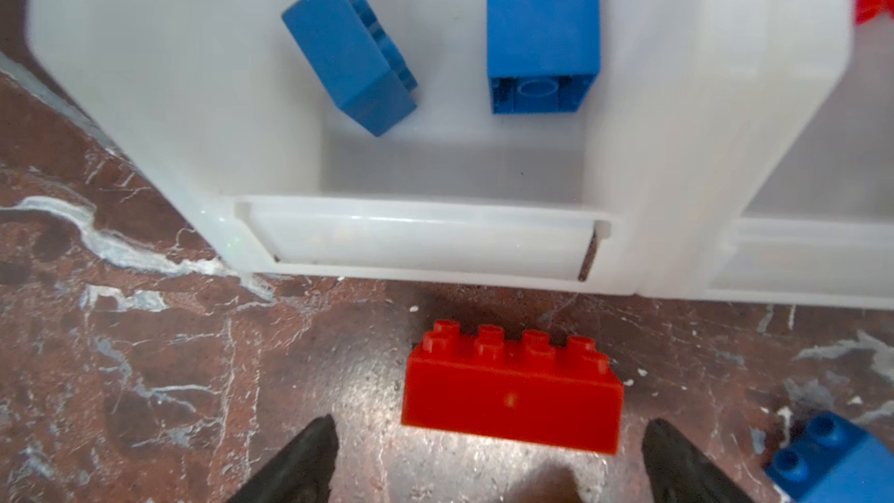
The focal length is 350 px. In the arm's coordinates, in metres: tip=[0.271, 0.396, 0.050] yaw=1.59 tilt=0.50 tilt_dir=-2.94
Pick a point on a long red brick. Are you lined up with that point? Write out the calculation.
Long red brick: pixel (512, 395)
Where the gripper would land: (484, 417)
Offset right in the image ≈ 0.008 m
Offset up in the image ≈ 0.007 m
Image right, in the arm's axes = (cos(yaw), sin(yaw)) = (cos(1.59), sin(1.59)) = (-0.019, 1.000)
Image up, in the arm's axes = (-sin(yaw), cos(yaw)) = (-1.000, -0.019)
Move = offset right * image right + offset up * image up = 0.008 * (-0.019, 1.000) + 0.007 * (-1.000, -0.019) = (-0.007, 0.008) m
Target = tip + move = (0.271, 0.396) + (-0.007, 0.008) = (0.264, 0.404) m
Length of the move = sqrt((-0.007)^2 + 0.008^2) = 0.011 m
Lined up (within 0.02 m)? 0.011 < 0.02, so yes
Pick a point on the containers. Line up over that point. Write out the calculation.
Containers: pixel (431, 239)
Where the gripper would land: (484, 417)
Offset right in the image ≈ -0.013 m
Offset up in the image ≈ 0.049 m
Image right, in the arm's axes = (cos(yaw), sin(yaw)) = (cos(1.59), sin(1.59)) = (-0.019, 1.000)
Image up, in the arm's axes = (-sin(yaw), cos(yaw)) = (-1.000, -0.019)
Move = offset right * image right + offset up * image up = -0.013 * (-0.019, 1.000) + 0.049 * (-1.000, -0.019) = (-0.049, -0.014) m
Target = tip + move = (0.271, 0.396) + (-0.049, -0.014) = (0.222, 0.382) m
Length of the move = sqrt((-0.049)^2 + (-0.014)^2) = 0.051 m
Lined up before the move (within 0.02 m)? 0.051 >= 0.02, so no
